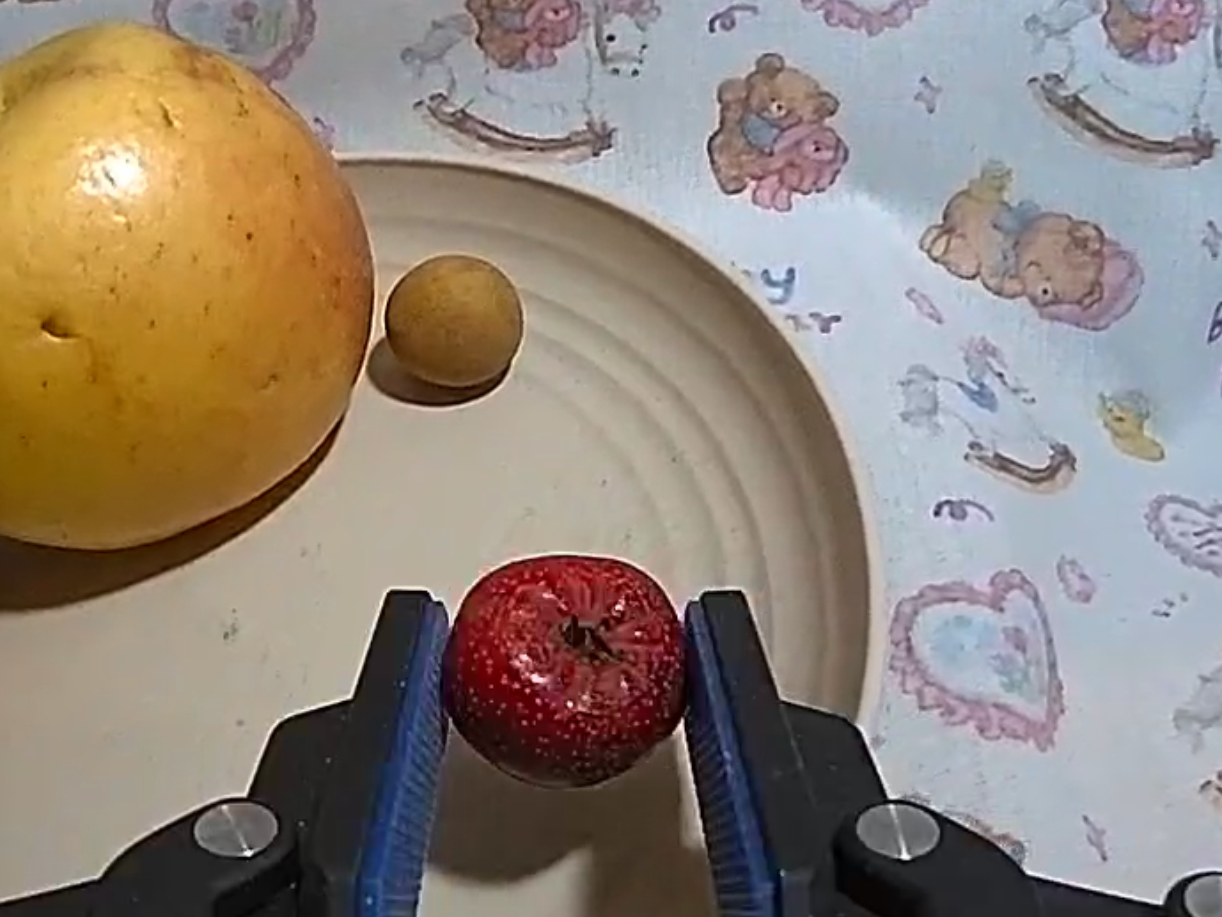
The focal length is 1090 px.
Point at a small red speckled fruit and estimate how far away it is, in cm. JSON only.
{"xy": [564, 667], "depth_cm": 10.7}
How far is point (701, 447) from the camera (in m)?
0.170
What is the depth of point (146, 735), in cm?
15.0
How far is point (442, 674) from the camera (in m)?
0.110
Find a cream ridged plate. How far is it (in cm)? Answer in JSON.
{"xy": [744, 421], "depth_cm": 16.8}
